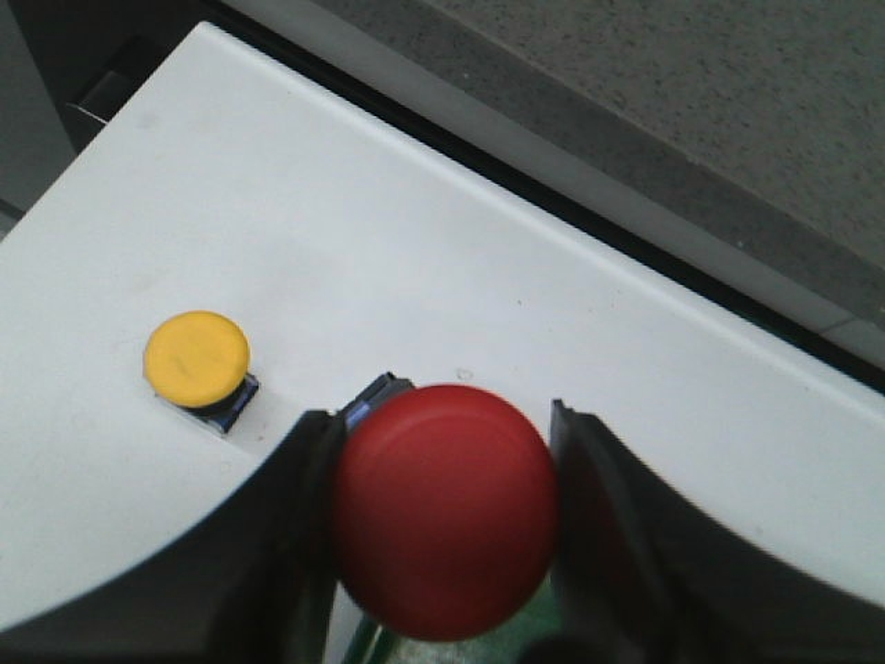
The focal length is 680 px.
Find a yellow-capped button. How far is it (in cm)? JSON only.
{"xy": [198, 352], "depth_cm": 26.0}
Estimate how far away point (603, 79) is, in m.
0.326
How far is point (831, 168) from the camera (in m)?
0.340
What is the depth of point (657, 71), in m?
0.336
